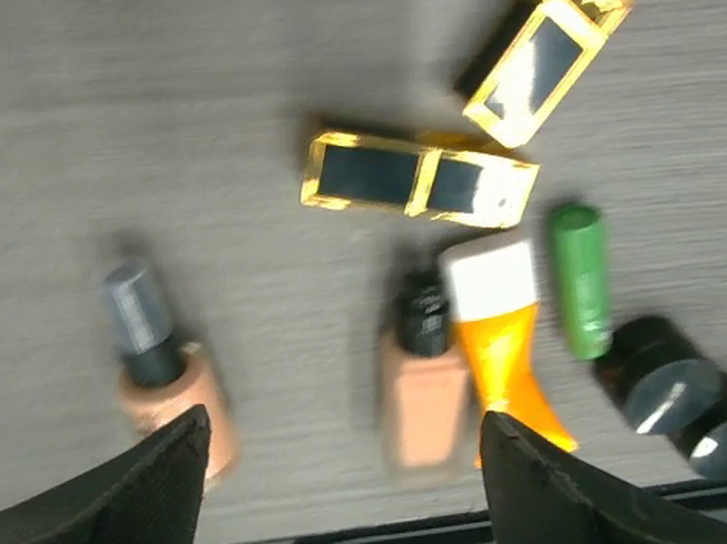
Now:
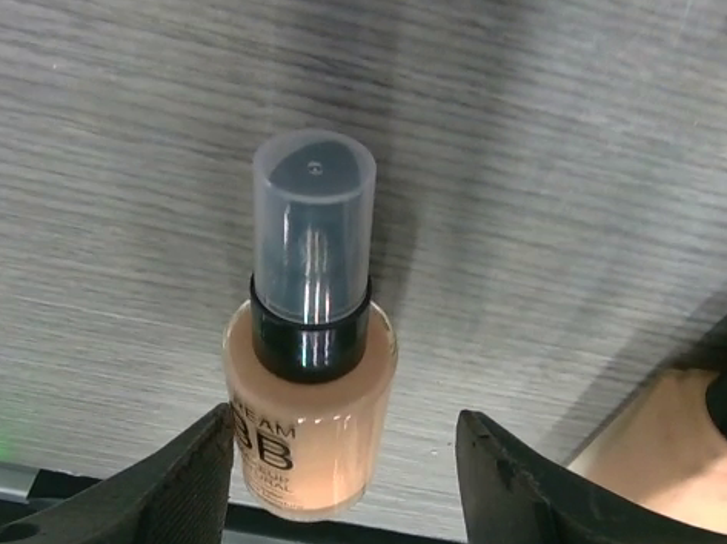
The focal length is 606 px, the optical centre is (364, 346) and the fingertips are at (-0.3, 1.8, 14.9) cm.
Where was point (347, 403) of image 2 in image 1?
[182, 391]
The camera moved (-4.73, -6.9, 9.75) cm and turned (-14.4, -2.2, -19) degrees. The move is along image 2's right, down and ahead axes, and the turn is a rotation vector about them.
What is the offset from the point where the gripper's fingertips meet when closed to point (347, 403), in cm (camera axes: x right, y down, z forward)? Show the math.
Match in image 1: (182, 391)
Lens distortion: small
Without the rotation = (182, 391) rotated by (14.4, 2.2, 19) degrees = (223, 181)
Parallax in y = 181 − 403 = -222 px
Pixels from centre = 181 − 346 = -165 px
Depth = (focal length × move down − pixels from centre × move ahead) / parallax = (606 × (-6.9) − (-165) × 9.75) / (-222) = (-4181.4 − (-1608.75)) / (-222) = -2572.65 / (-222) = 11.6 cm
Right of the camera = (x − centre x) × depth / focal length = (347 − 364) × 11.6 / 606 = -0.3 cm
Down from the camera = (y − centre y) × depth / focal length = (403 − 346) × 11.6 / 606 = 1.1 cm
From the fingertips = (right, down, depth) − fingertips = (-0.3, 1.1, 11.6) − (-0.3, 1.8, 14.9) = (0.0, -0.7, -3.3) cm
Would closing now pinch that exact spot? no
